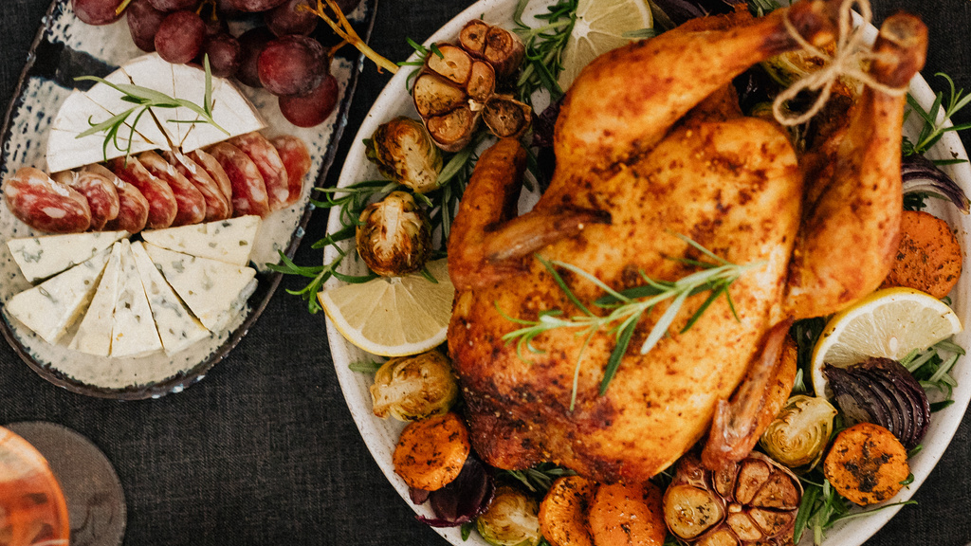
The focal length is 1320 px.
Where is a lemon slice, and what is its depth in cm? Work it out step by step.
Position in the image: (881, 330)
Edge pixels: (812, 356), (947, 307)
Span in the image = sqrt((947 - 812)^2 + (356 - 307)^2) = 144 px
Actual span ≈ 6.4 cm
Distance from the camera = focal length * actual span / span in the image = 1320 * 6.4 / 144 = 58.7 cm
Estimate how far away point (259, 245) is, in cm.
61.8
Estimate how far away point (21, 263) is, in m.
0.61
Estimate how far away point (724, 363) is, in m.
0.54
